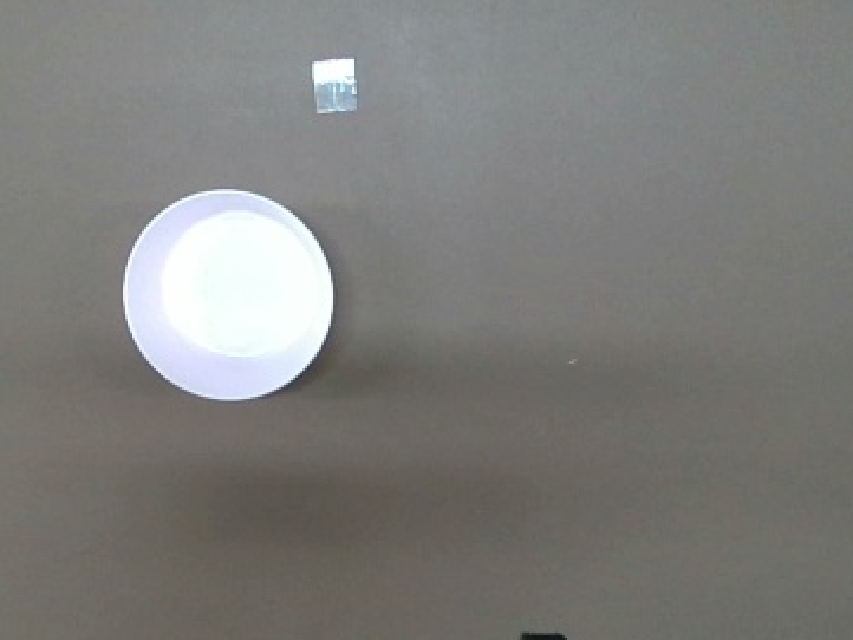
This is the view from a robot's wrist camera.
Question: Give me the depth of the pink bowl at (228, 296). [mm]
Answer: About 558mm.

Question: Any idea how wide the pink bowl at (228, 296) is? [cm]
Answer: About 12.6cm.

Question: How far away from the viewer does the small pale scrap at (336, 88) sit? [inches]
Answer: About 21.1in.

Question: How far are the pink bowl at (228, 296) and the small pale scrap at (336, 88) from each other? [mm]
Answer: About 140mm.

